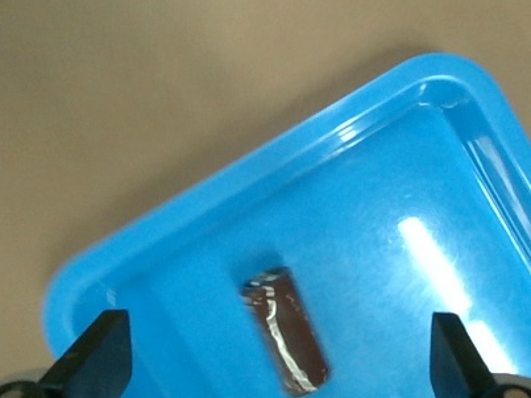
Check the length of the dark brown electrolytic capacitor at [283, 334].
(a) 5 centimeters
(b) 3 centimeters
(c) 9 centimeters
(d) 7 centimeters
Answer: d
